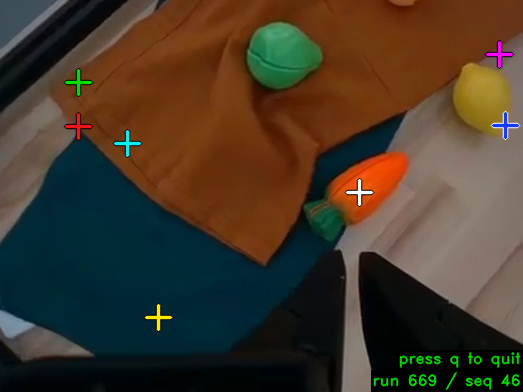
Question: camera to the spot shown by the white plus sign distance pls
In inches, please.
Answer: 12.1 in.

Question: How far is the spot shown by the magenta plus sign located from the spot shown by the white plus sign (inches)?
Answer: 7.7 in.

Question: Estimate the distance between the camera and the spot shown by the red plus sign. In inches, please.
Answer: 14.2 in.

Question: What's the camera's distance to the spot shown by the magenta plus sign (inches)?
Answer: 14.0 in.

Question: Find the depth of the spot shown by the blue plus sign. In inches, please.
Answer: 13.6 in.

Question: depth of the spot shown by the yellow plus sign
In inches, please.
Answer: 13.2 in.

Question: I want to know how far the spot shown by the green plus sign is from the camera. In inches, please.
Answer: 14.4 in.

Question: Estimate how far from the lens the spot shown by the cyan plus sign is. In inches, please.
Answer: 13.9 in.

